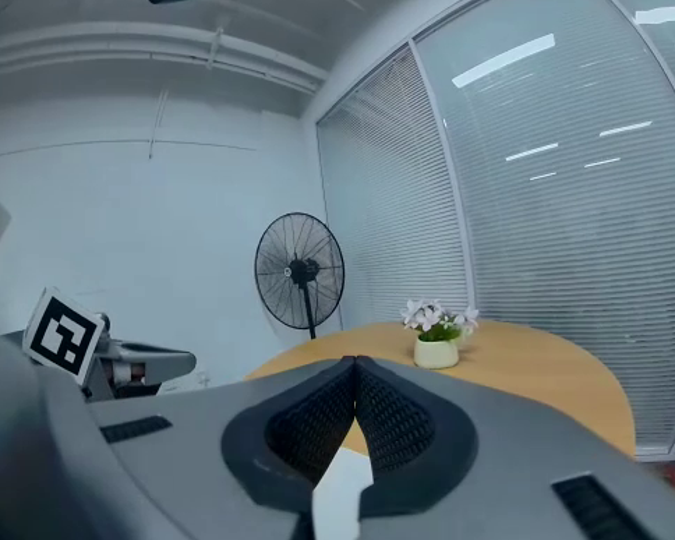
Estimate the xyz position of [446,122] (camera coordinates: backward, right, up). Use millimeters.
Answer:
(-828, 545, 745)

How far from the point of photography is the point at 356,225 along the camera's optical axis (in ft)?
4.797

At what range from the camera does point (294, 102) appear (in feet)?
6.118

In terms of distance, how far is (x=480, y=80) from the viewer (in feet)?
2.084

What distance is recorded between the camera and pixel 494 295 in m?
0.801

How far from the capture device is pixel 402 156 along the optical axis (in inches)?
42.54

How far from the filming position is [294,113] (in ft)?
6.076

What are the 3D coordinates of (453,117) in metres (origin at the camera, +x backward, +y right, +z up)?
(-0.795, 0.570, 0.752)

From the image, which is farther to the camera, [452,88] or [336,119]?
[336,119]

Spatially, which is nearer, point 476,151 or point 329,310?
point 476,151

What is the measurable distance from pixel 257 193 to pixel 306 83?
3.795ft

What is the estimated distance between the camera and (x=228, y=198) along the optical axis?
59.76 inches

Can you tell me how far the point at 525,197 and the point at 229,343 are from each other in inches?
78.19

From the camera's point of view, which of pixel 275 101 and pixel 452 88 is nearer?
pixel 452 88

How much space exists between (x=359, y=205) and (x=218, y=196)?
109.5cm

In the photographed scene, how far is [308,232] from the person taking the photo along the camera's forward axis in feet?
4.691

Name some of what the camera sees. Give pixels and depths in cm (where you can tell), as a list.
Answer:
- potted flower [435,339]: 53.3 cm
- standing fan [301,268]: 144.5 cm
- wooden table [562,385]

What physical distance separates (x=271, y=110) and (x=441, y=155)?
1762 millimetres
